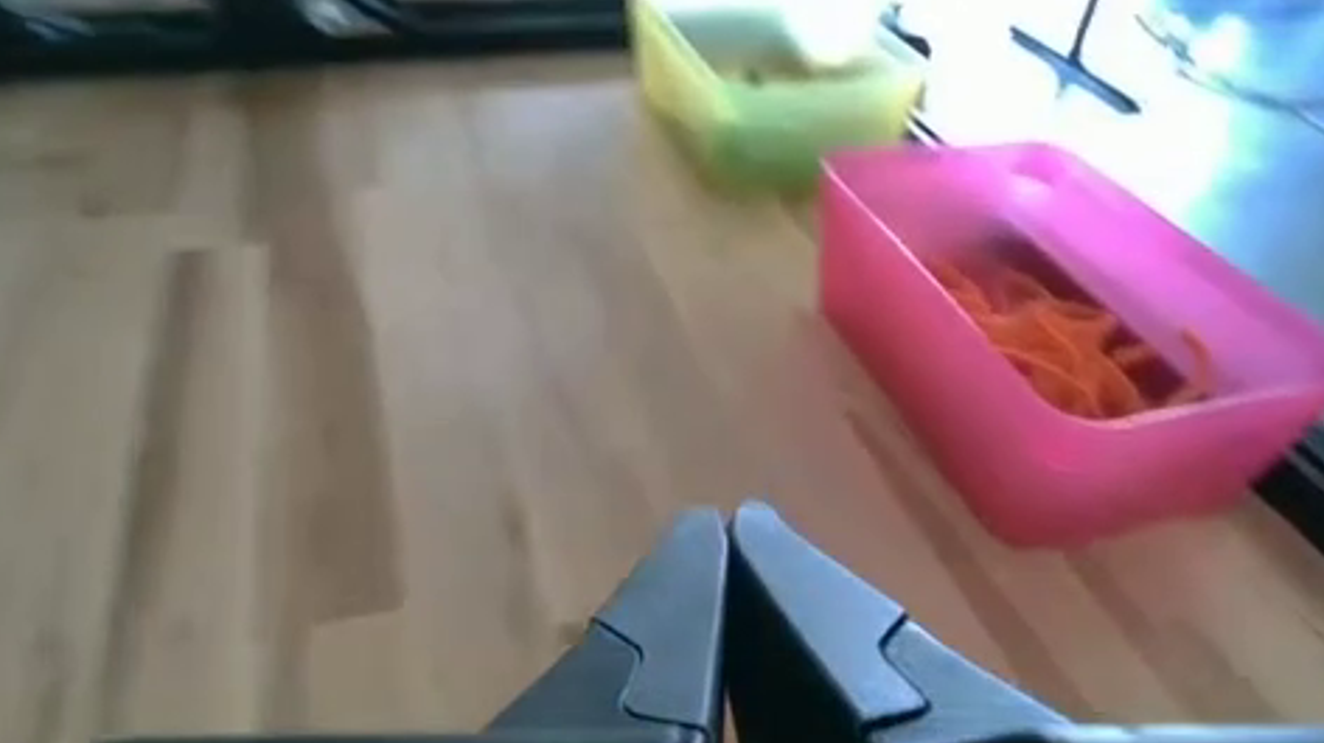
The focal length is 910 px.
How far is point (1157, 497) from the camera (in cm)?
31.5
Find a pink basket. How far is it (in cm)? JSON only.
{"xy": [1061, 475], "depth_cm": 28.7}
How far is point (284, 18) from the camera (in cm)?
58.7
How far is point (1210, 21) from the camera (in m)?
3.451
